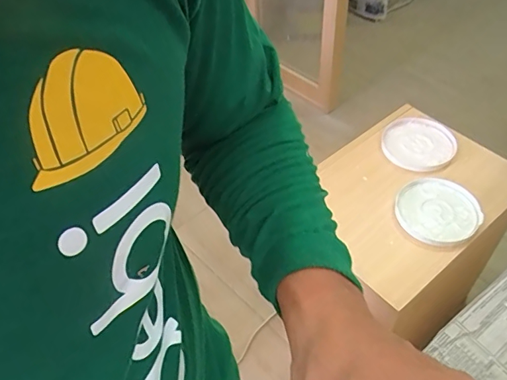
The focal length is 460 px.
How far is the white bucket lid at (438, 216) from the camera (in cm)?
101.4
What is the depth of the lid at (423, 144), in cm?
115.7
